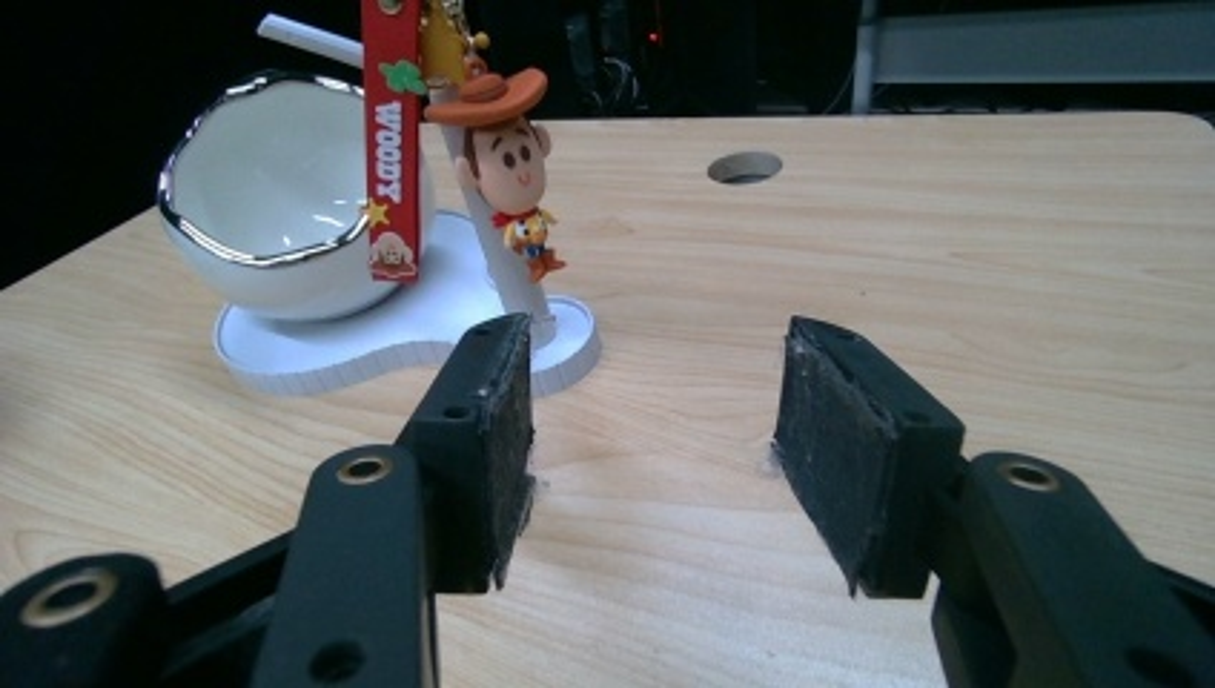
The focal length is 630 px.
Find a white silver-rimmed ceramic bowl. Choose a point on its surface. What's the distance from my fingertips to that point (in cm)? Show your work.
Where the fingertips would meet: at (655, 380), depth ≈ 11.2 cm
White silver-rimmed ceramic bowl: at (265, 176), depth ≈ 35.4 cm
Ahead = object depth − fingertip depth = 35.4 − 11.2 = 24.2 cm
Right of the fingertips ≈ -20.4 cm
Down from the fingertips ≈ -10.2 cm
Distance = √(ahead² + right² + down²) = √(24.2² + (-20.4)² + (-10.2)²) = 33.3 cm
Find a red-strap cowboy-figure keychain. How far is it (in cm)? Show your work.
Position in the image: (394, 84)
Edges: (367, 140), (415, 140)
Span in the image = 415 − 367 = 48 px
Actual span ≈ 1.6 cm
Distance from the camera = focal length × actual span / span in the image = 630 × 1.6 / 48 = 21.0 cm
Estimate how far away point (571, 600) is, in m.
0.204
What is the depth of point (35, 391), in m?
0.375
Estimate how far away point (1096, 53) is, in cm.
126.2
